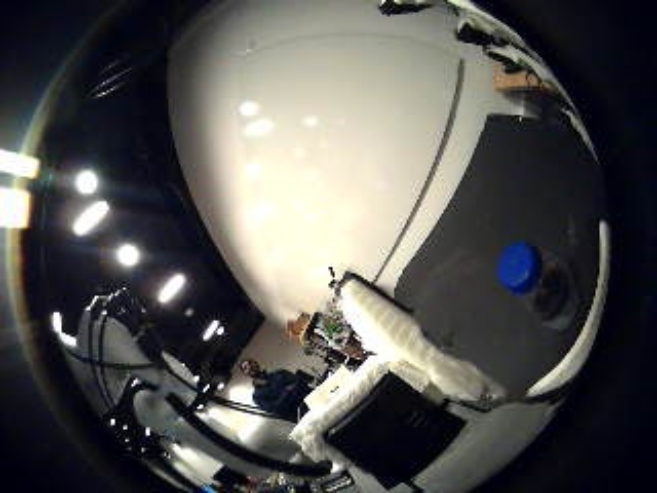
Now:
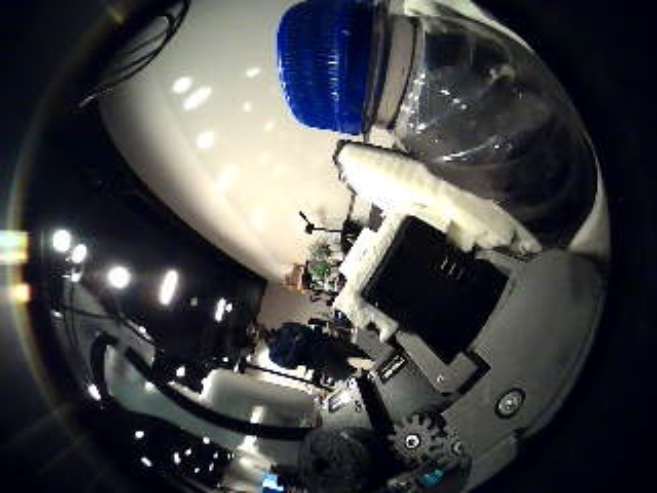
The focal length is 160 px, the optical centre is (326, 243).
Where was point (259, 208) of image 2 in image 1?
[288, 250]
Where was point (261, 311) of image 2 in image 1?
[249, 345]
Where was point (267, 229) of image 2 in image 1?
[288, 271]
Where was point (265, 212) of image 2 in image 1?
[293, 256]
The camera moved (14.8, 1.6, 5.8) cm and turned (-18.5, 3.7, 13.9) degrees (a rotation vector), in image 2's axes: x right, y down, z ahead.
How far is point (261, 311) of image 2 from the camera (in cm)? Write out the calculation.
Same point in image 1: (249, 345)
Lens distortion: too large to triangulate
Depth by eye ≈ 546.7 cm
